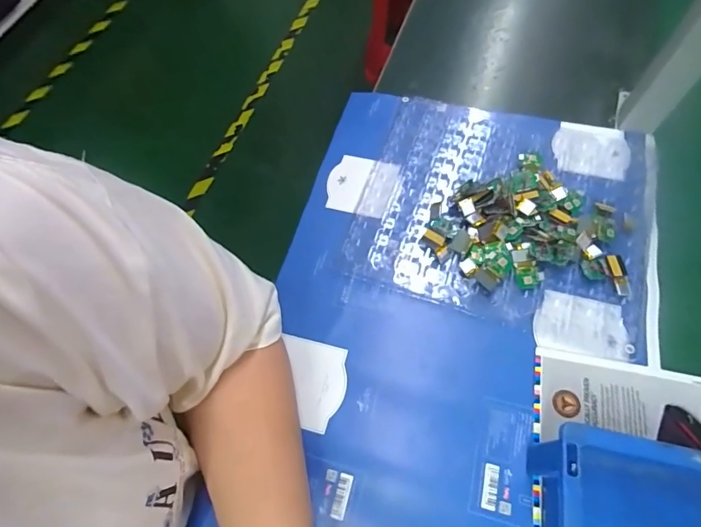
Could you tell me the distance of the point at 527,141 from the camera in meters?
0.502

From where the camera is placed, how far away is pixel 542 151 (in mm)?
491

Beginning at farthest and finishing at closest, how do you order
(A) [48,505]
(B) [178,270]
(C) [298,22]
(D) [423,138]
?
(C) [298,22], (D) [423,138], (B) [178,270], (A) [48,505]

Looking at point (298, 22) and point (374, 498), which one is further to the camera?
point (298, 22)

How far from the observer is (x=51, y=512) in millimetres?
194

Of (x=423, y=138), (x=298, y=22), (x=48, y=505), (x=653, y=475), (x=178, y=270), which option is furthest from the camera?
(x=298, y=22)

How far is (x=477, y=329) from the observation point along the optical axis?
1.337 ft

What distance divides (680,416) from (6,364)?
47.3 cm

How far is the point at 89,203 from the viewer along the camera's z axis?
0.205 metres

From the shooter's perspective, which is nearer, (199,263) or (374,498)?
(199,263)

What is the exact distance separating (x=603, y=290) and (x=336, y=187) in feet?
0.974

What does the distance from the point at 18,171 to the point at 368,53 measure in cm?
149.8

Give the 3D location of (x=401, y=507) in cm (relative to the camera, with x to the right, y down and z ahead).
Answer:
(4.2, 20.0, 35.0)

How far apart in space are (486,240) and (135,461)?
34.9 centimetres

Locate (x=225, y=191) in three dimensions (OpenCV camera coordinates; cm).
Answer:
(-41.8, -24.1, 142.1)

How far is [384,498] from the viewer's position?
0.354 m

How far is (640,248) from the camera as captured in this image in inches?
17.00

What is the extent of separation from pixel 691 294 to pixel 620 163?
17.24 inches

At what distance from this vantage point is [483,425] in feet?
1.214

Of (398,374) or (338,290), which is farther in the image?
(338,290)

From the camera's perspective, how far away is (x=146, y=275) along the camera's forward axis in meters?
0.218

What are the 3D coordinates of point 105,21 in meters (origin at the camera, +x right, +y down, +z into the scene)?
(-1.117, -1.102, 1.938)

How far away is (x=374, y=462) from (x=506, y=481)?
0.109 m
